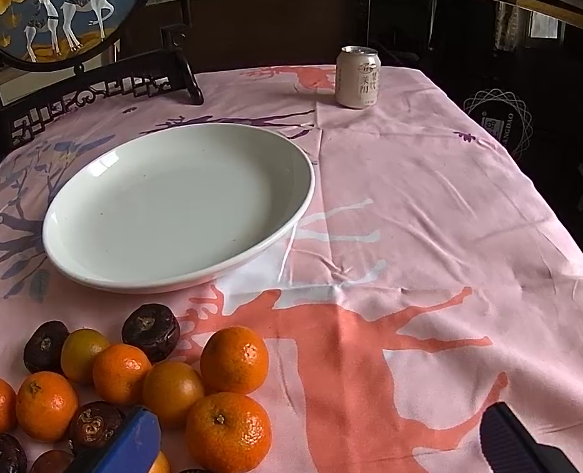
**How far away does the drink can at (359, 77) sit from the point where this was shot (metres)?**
Around 0.52 metres

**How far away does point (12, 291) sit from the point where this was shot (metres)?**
Around 0.29 metres

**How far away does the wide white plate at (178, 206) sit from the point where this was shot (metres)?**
Around 0.35 metres

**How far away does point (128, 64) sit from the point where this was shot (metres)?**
Around 0.57 metres

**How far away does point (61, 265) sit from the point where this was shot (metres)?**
Around 0.26 metres

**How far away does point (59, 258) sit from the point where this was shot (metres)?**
Around 0.27 metres

